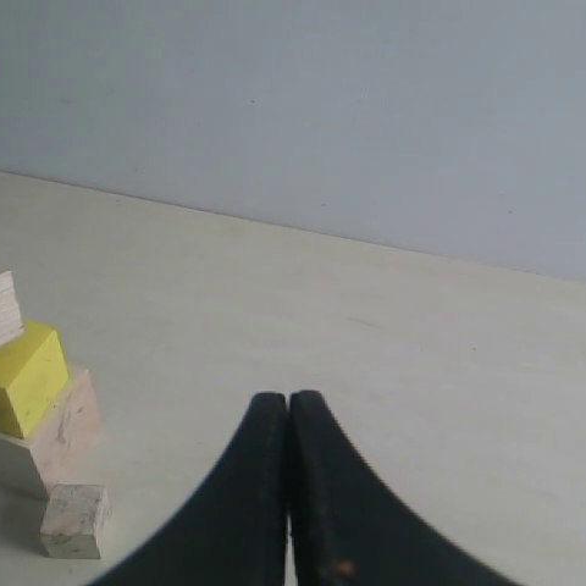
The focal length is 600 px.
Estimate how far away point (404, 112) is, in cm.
64.1
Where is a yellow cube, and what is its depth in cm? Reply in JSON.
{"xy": [4, 391], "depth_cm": 40.7}
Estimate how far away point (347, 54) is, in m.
0.617
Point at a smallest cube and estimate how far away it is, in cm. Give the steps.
Position in the image: (77, 509)
Edges: (75, 485), (75, 558)
Apparent size = 558 - 485 = 73 px
Real size: about 5.3 cm
Depth = focal length * real size / apparent size = 600 * 5.3 / 73 = 43.6 cm
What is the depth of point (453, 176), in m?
0.674
